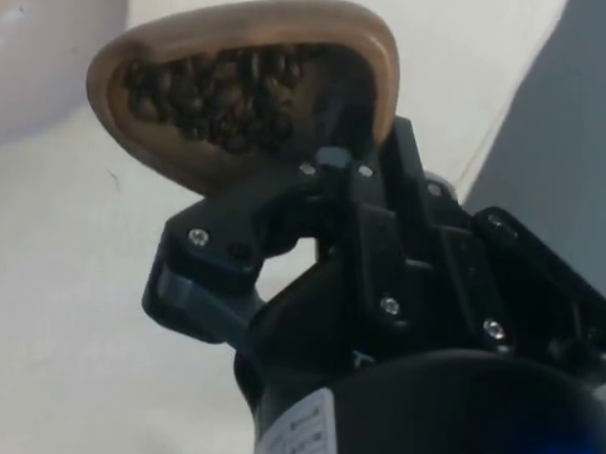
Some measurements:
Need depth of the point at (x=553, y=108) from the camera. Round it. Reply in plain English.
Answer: 0.70 m, roughly.
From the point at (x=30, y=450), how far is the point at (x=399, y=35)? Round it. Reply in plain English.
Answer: Roughly 0.36 m.
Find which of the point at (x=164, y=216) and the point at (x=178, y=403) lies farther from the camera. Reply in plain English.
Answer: The point at (x=178, y=403), by depth.
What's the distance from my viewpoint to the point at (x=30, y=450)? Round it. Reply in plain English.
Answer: 0.50 m or so.
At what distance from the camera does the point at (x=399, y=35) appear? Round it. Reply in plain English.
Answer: Maybe 0.46 m.
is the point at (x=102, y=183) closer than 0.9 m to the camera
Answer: Yes.
